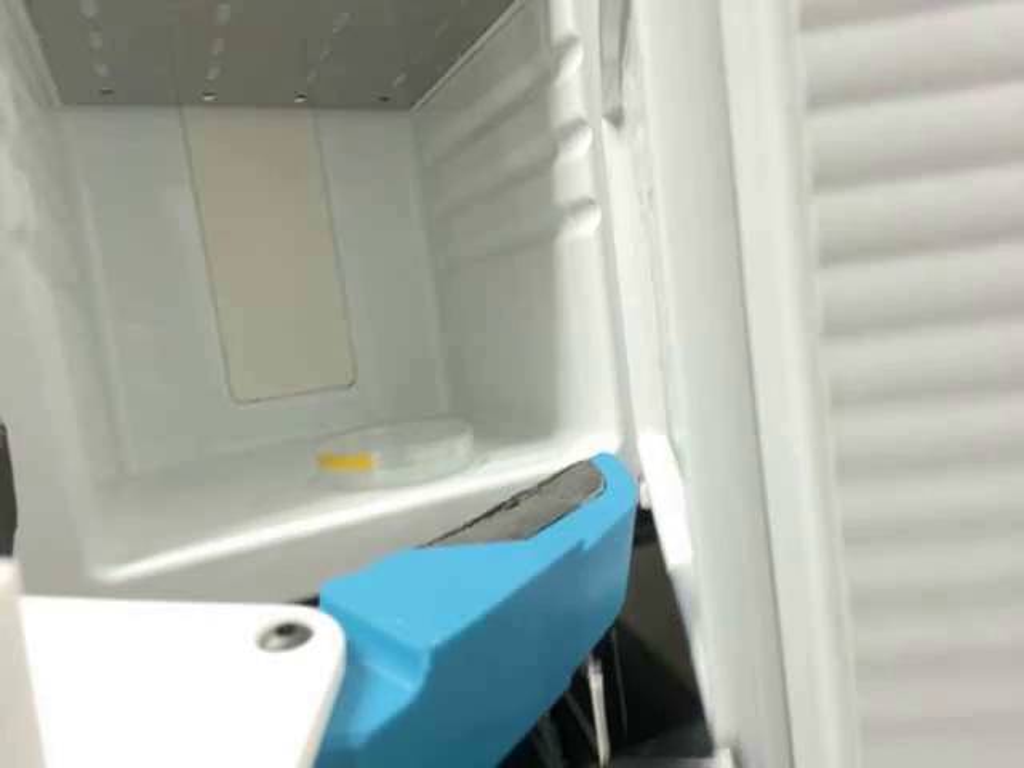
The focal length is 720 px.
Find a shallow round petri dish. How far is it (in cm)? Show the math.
Location: (413, 452)
Edge pixels: (317, 464), (473, 444)
Size in pixels = √((473 − 317)² + (464 − 444)²) = 157 px
True size ≈ 8.4 cm
Depth = focal length × true size / size in pixels = 720 × 8.4 / 157 = 38.5 cm
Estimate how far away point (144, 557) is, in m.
0.30
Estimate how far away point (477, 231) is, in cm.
52.2
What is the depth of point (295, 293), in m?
0.58
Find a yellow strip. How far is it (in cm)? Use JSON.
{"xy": [340, 463], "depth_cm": 38.0}
